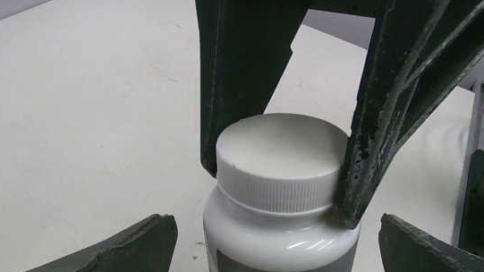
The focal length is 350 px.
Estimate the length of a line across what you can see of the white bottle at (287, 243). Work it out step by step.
True size ≈ 4.6 cm
Opposite edges: (207, 253), (358, 235)
Size in pixels = √((358 − 207)² + (253 − 235)²) = 152 px
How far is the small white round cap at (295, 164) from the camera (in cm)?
9.3
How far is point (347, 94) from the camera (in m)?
0.542
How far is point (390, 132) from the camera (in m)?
0.091
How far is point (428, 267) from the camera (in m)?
0.099
